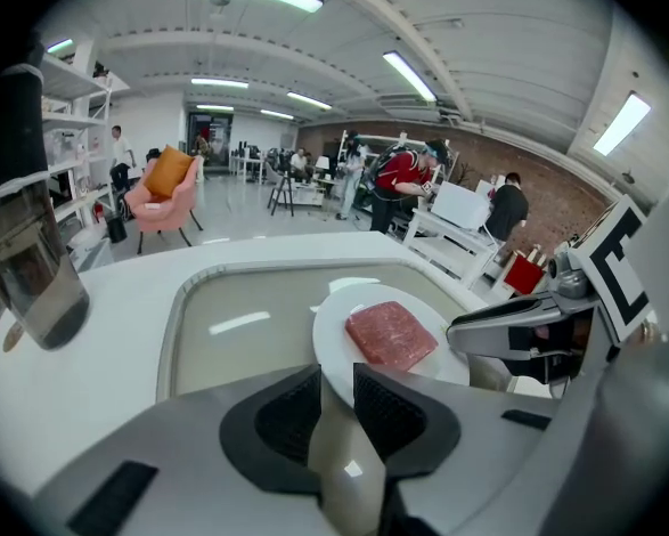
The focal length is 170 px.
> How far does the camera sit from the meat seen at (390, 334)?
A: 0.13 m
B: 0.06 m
A: 0.13 m
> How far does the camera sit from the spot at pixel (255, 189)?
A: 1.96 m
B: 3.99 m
B: 3.99 m
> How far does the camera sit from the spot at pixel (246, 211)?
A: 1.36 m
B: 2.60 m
B: 2.60 m
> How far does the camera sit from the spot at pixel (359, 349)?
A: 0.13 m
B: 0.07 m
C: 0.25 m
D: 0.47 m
A: 0.13 m
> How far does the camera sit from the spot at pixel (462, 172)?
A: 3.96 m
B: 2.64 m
B: 2.64 m
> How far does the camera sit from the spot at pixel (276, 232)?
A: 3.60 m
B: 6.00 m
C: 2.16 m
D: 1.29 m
C: 2.16 m
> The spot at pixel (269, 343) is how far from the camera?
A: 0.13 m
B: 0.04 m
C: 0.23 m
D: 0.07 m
A: 0.13 m
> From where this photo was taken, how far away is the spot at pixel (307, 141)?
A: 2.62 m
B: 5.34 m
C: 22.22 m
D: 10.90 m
B: 5.34 m
